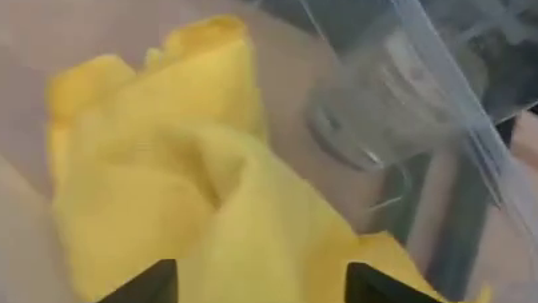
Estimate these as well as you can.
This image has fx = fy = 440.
the yellow towel at (176, 188) horizontal side vs hand = left
end effector to the yellow towel at (176, 188) axial (mm) = 95
